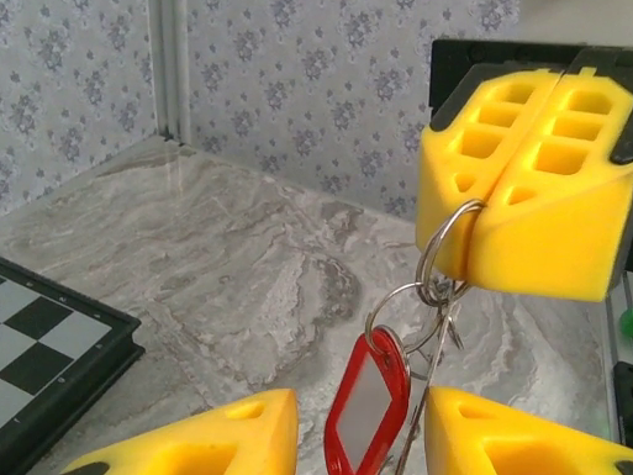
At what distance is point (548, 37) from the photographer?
15.2 centimetres

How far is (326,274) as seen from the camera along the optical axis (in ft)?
1.960

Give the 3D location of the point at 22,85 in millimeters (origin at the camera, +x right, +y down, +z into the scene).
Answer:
(-354, -183, 605)

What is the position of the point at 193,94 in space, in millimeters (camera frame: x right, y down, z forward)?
(-210, -245, 842)

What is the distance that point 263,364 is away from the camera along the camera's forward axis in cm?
48.1

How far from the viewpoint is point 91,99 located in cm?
71.1

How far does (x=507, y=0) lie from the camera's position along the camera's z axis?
581mm

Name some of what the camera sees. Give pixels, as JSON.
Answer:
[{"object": "keyring", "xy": [446, 244]}]

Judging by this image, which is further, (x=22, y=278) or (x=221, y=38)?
(x=221, y=38)

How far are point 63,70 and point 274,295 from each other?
0.410 m

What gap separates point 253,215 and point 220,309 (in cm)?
17.9

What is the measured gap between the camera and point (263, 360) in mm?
485

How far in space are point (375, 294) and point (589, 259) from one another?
19.00 inches

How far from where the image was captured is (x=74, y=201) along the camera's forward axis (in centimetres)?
65.4

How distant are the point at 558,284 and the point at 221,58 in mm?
773

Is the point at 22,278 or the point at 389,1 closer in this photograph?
the point at 22,278

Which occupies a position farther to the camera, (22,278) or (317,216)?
(317,216)

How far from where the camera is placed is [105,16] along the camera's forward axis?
2.241 feet
